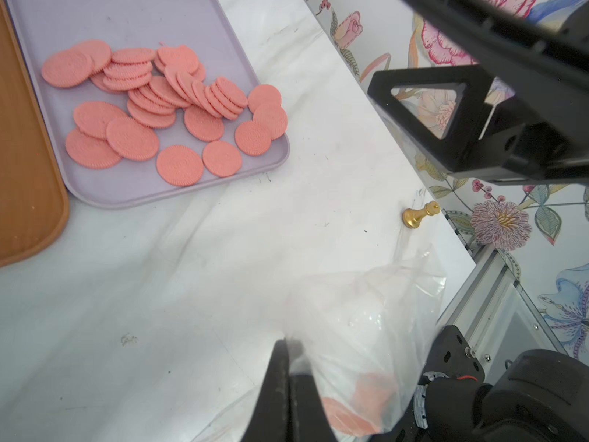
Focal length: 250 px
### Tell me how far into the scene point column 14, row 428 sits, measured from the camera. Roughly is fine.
roughly 15 cm

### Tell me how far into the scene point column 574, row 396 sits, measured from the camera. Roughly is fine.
roughly 17 cm

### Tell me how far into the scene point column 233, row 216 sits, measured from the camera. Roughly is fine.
roughly 26 cm

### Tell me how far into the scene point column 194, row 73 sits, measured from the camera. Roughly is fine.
roughly 28 cm

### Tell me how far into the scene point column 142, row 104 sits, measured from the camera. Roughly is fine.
roughly 23 cm

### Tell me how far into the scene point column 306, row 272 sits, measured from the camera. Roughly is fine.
roughly 27 cm

